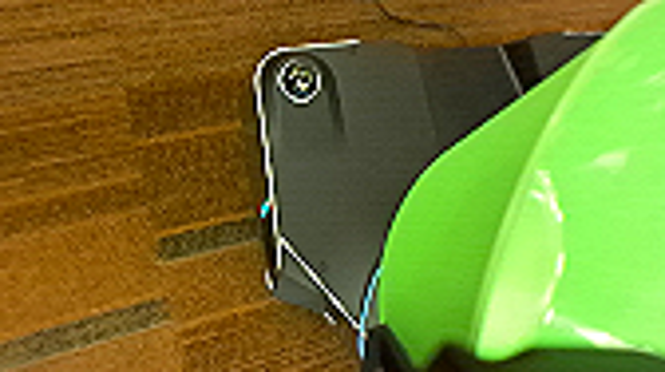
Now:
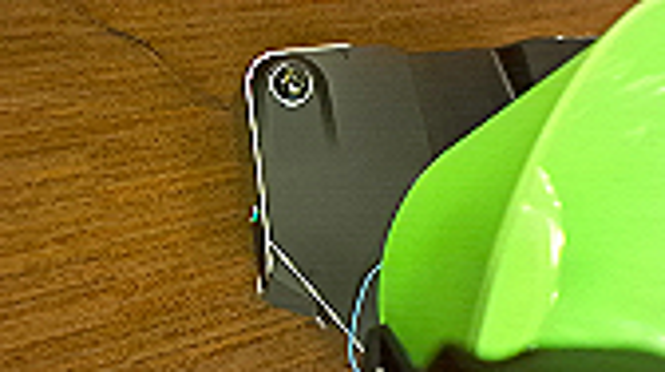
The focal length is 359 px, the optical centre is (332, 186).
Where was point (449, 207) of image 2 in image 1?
moved
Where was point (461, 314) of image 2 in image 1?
on the gripper
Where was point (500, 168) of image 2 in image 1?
on the gripper
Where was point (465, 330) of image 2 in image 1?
on the gripper
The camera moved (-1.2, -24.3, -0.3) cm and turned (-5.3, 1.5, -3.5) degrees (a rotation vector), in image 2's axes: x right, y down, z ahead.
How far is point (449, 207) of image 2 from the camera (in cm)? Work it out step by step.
Same point in image 1: it moved, so can't triangulate
Depth by eye ≈ 12.4 cm
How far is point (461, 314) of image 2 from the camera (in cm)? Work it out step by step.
Same point in image 1: it moves with the camera, so can't triangulate
Depth by eye ≈ 10.5 cm
